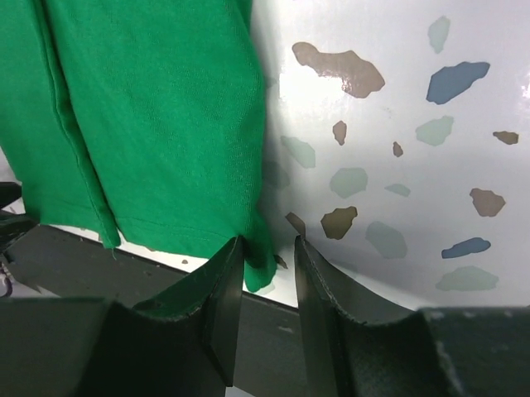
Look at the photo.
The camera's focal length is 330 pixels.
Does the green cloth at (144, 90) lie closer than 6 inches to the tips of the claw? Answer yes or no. yes
